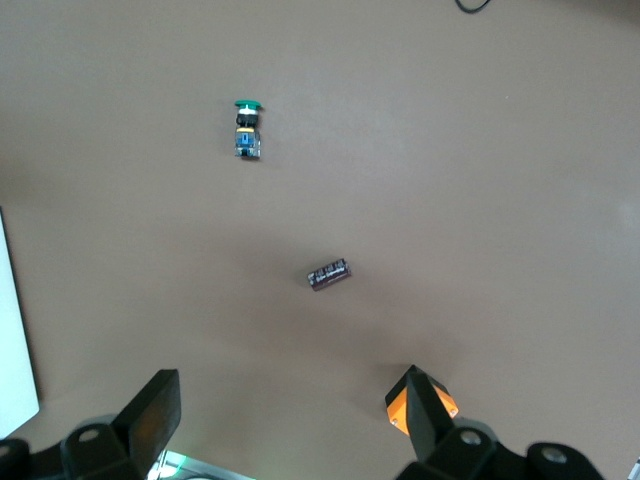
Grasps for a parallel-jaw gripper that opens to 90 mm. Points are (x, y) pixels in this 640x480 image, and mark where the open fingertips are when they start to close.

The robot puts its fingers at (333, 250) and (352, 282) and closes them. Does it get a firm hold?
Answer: Yes

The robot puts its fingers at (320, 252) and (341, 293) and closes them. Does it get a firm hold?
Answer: Yes

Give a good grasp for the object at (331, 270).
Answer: [[323, 258], [336, 288]]

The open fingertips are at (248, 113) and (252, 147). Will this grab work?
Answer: No

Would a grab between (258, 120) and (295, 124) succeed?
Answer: No

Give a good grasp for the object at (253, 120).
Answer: [[233, 129], [266, 131]]

